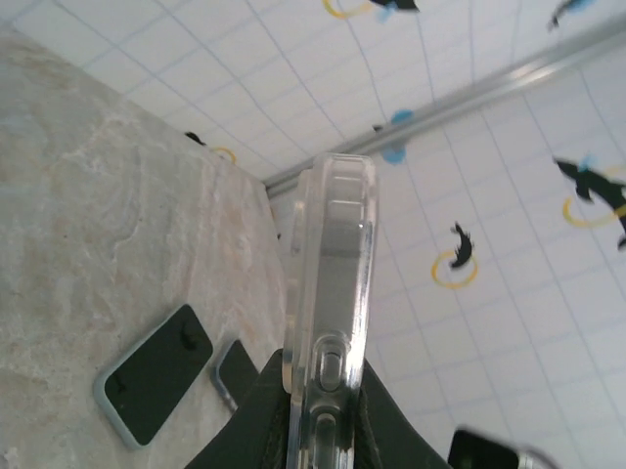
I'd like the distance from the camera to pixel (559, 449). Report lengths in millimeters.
The camera is 589 millimeters from pixel (559, 449).
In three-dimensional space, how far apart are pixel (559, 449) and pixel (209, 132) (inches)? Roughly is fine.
Roughly 30 inches.
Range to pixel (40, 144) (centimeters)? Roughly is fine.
About 34 centimeters from the camera.
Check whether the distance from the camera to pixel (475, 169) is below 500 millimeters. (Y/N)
N
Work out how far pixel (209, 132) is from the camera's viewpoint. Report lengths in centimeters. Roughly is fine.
63 centimeters from the camera.
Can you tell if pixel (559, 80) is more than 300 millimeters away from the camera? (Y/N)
Y
